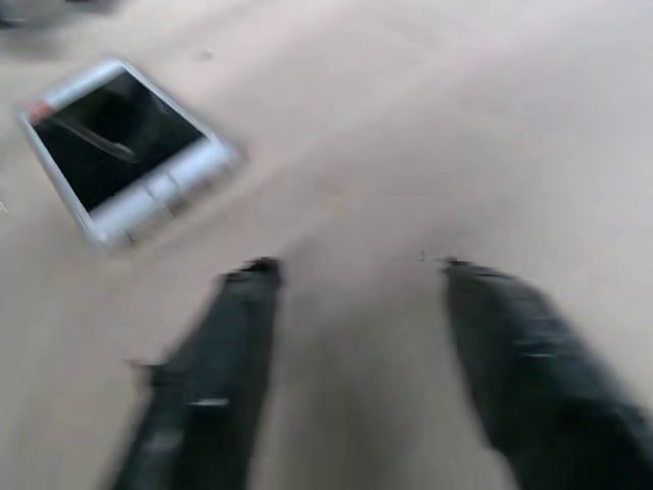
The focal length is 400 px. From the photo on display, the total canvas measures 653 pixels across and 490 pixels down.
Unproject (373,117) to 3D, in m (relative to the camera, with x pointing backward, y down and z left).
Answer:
(-0.157, -0.049, -0.021)

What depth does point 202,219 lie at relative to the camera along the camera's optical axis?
0.143m

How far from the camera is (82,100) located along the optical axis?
19.6 cm

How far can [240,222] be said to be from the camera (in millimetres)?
139

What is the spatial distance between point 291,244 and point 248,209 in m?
0.026

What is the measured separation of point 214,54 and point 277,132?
80 millimetres

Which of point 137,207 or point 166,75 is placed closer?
point 137,207

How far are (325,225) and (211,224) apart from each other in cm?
4.2

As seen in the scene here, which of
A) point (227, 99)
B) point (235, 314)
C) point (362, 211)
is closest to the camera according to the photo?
point (235, 314)

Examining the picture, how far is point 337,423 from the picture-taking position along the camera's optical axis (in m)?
0.077

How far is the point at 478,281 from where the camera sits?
0.255ft

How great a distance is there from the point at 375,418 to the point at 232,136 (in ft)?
0.419

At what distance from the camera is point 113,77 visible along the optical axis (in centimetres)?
20.4

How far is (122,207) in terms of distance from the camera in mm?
145

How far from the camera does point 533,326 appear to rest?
65 millimetres

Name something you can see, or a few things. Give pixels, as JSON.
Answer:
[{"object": "phone", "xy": [123, 143]}]

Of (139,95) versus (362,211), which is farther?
(139,95)

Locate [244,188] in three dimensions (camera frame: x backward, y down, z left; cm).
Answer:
(-14.8, -2.1, 2.8)
